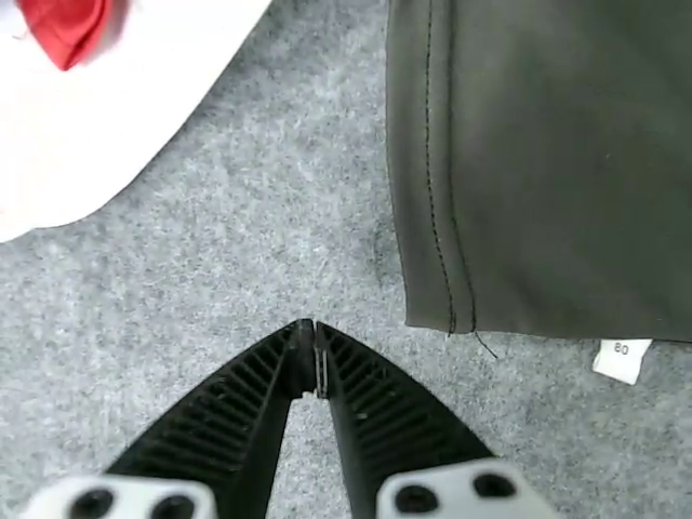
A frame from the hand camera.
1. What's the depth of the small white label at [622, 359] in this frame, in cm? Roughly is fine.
roughly 16 cm
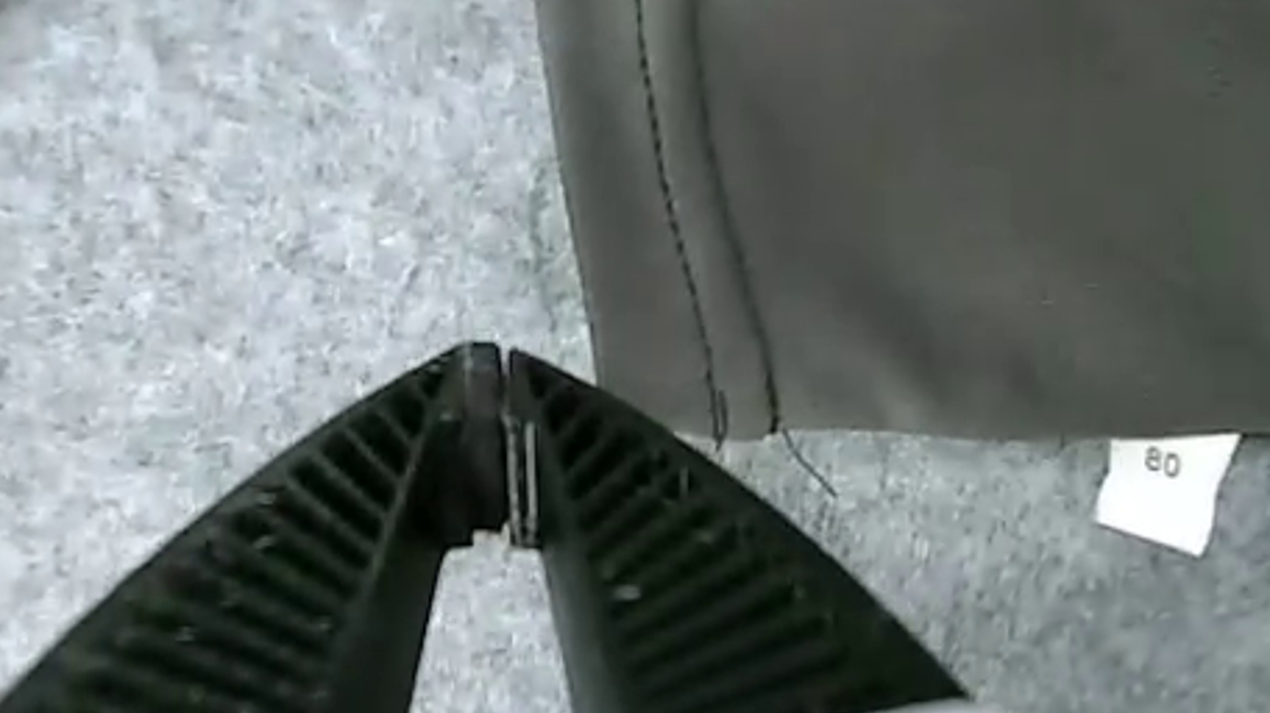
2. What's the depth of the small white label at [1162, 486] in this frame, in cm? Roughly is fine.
roughly 17 cm
